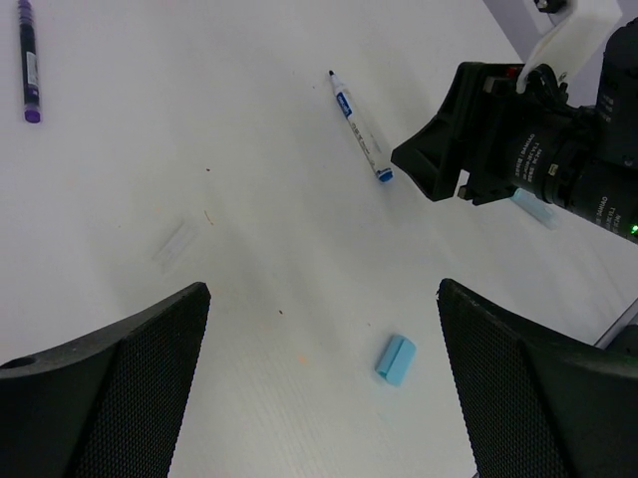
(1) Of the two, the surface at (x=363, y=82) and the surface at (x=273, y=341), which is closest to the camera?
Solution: the surface at (x=273, y=341)
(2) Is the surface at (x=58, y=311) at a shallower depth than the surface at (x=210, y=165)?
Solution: yes
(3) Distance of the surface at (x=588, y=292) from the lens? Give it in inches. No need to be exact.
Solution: 20 in
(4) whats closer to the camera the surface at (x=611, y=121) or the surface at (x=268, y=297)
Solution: the surface at (x=611, y=121)
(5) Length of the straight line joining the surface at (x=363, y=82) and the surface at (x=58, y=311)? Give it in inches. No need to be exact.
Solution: 15 in
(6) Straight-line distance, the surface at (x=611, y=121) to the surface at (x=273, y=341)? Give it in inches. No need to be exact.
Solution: 10 in
